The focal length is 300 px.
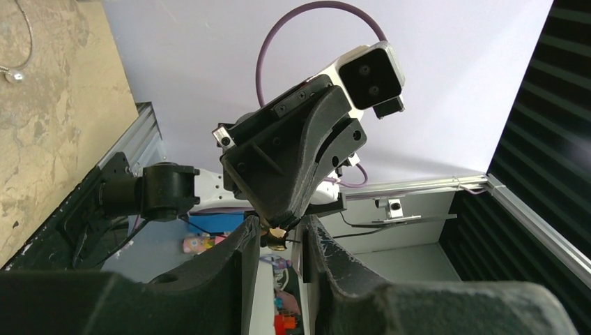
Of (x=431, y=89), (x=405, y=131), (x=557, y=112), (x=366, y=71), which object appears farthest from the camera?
(x=557, y=112)

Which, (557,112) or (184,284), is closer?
(184,284)

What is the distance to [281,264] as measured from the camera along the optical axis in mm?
3318

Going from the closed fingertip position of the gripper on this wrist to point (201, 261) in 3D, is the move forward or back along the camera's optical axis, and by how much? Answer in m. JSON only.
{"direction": "back", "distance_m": 0.062}

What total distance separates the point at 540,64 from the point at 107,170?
282.6 centimetres

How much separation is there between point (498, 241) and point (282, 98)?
11.655ft

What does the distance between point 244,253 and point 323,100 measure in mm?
137

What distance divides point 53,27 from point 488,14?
2.666ft

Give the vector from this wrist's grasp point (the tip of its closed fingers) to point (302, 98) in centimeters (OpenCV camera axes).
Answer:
(0.9, -7.7, 7.1)

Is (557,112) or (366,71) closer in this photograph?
(366,71)

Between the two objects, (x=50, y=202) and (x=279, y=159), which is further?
(x=50, y=202)

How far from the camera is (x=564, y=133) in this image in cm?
209.0

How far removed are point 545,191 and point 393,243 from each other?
68.42 inches

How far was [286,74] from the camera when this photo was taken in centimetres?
69.4

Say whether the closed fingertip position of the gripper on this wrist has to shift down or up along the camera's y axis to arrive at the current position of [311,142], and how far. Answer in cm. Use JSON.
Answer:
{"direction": "up", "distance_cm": 4.2}

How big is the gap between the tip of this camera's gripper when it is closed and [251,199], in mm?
30

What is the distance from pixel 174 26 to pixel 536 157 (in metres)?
2.777

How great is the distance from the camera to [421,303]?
0.032 m

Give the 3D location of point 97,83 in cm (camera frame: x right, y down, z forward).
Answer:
(-34.4, -14.8, 50.5)

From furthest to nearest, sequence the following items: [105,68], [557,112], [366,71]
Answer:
[557,112]
[105,68]
[366,71]

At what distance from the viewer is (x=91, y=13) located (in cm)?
50.2

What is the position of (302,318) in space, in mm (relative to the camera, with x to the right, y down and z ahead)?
(28, 1454, 2928)

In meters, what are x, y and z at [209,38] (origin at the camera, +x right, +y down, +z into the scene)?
(-0.194, -0.281, 0.636)

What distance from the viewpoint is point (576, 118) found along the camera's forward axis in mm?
2004

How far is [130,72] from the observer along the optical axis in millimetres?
657

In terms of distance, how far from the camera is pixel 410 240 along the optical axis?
146.43 inches

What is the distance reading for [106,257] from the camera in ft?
1.528
